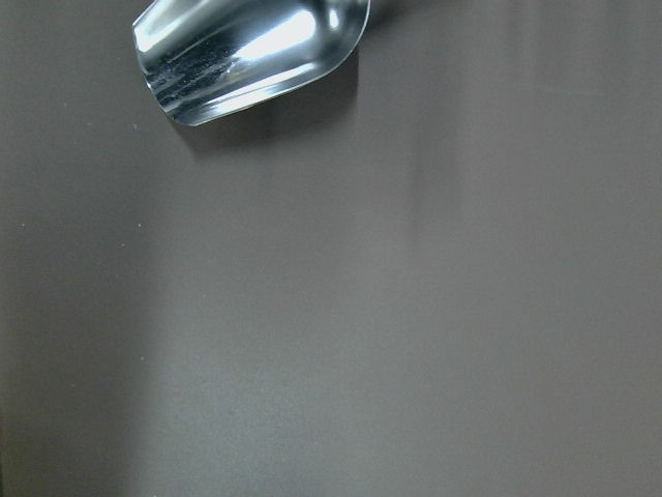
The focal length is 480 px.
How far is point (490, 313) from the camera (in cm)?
34.4
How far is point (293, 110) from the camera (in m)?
0.319
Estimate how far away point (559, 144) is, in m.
0.344
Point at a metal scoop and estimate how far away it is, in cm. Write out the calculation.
Position in the image: (214, 57)
Edge pixels: (139, 62), (340, 62)
Span in the image = 340 - 139 = 201 px
Real span ~ 12.2 cm
Depth = focal length * real span / span in the image = 480 * 12.2 / 201 = 29.1 cm
